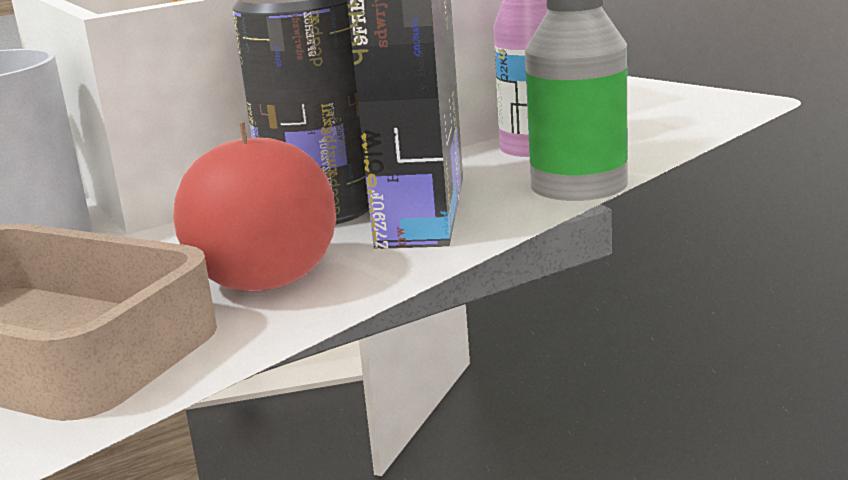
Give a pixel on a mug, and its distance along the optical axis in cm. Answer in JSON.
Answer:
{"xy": [37, 146], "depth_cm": 53.9}

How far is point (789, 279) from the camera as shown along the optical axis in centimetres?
232.3

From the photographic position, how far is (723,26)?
191.47 inches

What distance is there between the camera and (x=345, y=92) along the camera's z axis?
21.45 inches

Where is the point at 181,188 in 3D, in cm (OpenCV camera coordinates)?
(-11.1, -2.4, 47.4)

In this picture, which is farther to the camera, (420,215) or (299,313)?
(420,215)

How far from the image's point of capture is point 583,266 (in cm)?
247.6

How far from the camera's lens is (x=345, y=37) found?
53.7 cm

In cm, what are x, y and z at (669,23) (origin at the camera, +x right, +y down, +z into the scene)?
(119.0, -104.9, 502.6)

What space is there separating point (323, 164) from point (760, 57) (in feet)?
13.217

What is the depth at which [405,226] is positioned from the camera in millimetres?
525

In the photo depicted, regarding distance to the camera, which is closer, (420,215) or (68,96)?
(420,215)

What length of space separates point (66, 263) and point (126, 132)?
9.9 cm

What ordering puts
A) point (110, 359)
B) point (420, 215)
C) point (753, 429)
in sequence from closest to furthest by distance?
point (110, 359), point (420, 215), point (753, 429)

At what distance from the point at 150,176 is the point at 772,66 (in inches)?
153.21

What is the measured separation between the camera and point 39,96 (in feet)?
1.759

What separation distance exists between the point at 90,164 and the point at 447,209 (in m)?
0.233

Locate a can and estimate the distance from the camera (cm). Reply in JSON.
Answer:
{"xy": [306, 88], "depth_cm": 53.4}

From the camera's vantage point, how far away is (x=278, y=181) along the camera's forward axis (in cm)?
46.1
